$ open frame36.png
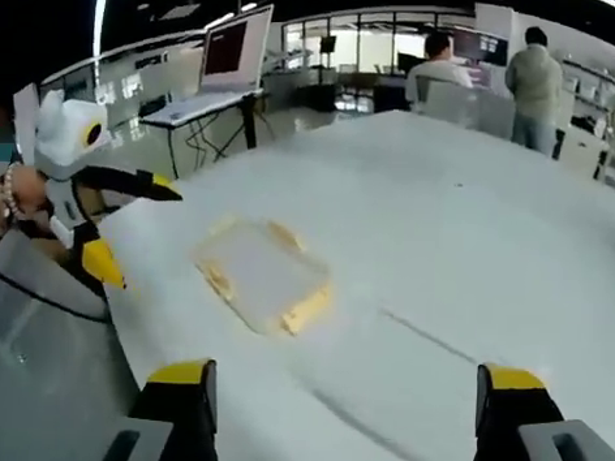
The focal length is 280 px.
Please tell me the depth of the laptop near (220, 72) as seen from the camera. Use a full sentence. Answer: Looking through the camera, the laptop near (220, 72) is about 72.6 centimetres away.
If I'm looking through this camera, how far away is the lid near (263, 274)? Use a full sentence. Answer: From the viewpoint of this photo, the lid near (263, 274) is 32.3 centimetres away.
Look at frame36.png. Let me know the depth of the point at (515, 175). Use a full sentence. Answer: Along the camera's viewing axis, the point at (515, 175) is 55.6 centimetres out.
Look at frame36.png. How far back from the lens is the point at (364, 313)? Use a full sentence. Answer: The camera is separated from the point at (364, 313) by 26.6 centimetres.
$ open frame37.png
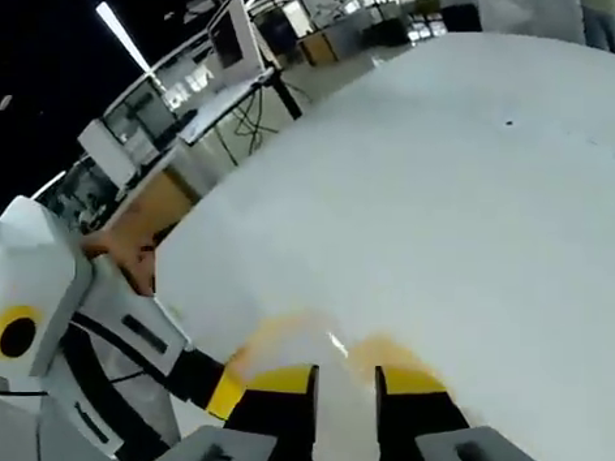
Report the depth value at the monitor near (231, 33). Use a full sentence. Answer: The monitor near (231, 33) lies at roughly 60.4 centimetres from the camera.
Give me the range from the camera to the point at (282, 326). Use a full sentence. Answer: The camera sees the point at (282, 326) at a depth of 27.5 centimetres.
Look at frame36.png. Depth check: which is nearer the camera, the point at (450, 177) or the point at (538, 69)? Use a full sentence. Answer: Looking at the point at (450, 177) and the point at (538, 69), the camera sits closer to the point at (450, 177).
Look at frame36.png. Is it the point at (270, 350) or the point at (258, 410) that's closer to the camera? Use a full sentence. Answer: Out of the point at (270, 350) and the point at (258, 410), closest to the camera is the point at (258, 410).
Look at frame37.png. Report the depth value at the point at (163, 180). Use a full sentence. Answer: The point at (163, 180) sits 188.3 centimetres from the camera.
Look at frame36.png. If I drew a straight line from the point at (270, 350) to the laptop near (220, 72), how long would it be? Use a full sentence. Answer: The vector from the point at (270, 350) to the laptop near (220, 72) has a length of 81.1 centimetres.
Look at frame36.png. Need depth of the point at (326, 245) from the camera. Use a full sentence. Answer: Looking through the camera, the point at (326, 245) is about 36.0 centimetres away.
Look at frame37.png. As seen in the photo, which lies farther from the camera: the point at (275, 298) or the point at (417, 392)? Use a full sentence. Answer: Of the point at (275, 298) and the point at (417, 392), the more remote from the camera is the point at (275, 298).
